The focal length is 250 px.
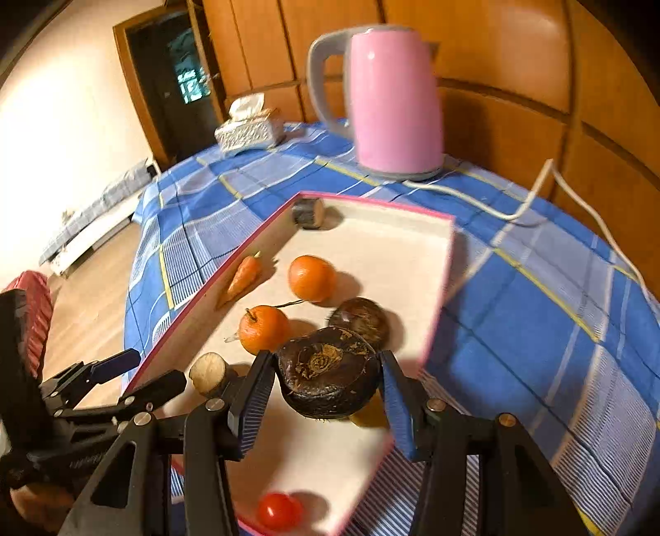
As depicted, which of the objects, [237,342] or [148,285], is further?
[148,285]

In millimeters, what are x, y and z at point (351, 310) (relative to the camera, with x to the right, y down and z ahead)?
(19, 16, 178)

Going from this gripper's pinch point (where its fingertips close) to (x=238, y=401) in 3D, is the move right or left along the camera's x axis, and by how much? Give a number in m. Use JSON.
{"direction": "left", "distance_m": 0.030}

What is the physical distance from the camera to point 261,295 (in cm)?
23.4

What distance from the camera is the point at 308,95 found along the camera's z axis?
0.638 meters

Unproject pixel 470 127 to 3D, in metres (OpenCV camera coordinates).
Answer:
(0.266, -0.293, 0.338)

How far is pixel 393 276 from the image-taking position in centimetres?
22.4

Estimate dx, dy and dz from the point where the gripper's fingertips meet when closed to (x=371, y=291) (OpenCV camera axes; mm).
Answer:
(39, -33, 88)

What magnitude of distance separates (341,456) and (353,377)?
0.077 meters

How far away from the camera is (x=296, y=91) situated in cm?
65.2

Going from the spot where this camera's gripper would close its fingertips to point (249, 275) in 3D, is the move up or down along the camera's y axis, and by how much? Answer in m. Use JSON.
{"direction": "up", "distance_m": 0.049}

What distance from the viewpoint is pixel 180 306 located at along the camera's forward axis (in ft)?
0.799

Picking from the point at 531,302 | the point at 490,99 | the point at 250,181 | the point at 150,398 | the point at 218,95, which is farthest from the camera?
the point at 218,95

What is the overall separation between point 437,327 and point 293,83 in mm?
859

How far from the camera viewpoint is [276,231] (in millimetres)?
278

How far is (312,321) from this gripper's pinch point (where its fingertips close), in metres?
0.078

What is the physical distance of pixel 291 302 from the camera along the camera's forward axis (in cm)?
22.1

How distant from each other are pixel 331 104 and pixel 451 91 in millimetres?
388

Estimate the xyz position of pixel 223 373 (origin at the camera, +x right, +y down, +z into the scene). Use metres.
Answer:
(-0.069, 0.058, 0.157)

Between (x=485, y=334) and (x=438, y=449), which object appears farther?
(x=485, y=334)

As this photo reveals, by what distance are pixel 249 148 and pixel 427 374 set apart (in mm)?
670

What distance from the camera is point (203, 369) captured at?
162 mm

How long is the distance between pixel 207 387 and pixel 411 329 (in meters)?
0.156

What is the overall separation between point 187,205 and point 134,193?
2011 mm

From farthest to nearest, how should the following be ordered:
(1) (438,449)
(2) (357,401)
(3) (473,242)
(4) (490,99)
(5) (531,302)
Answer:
1. (4) (490,99)
2. (3) (473,242)
3. (5) (531,302)
4. (2) (357,401)
5. (1) (438,449)

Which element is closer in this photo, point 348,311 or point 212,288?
point 348,311

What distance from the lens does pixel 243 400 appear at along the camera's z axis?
7.6 cm
